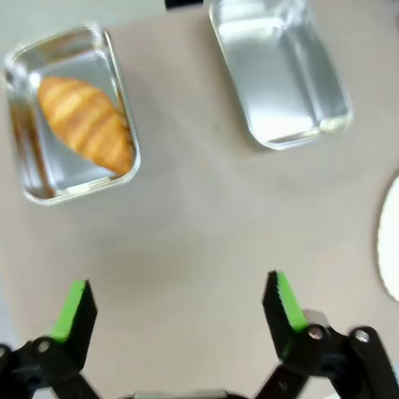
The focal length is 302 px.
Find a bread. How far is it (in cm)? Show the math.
Pixel: (85, 124)
Edge pixels: (67, 145), (108, 99)
Span in the image = √((108 − 67)² + (145 − 99)²) = 62 px
Actual span ≈ 6.7 cm
Depth = focal length × actual span / span in the image = 302 × 6.7 / 62 = 32.6 cm
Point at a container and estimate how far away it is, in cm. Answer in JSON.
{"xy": [63, 156], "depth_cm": 34.5}
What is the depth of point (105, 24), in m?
1.222
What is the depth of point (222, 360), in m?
0.350
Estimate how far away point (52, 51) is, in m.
0.309
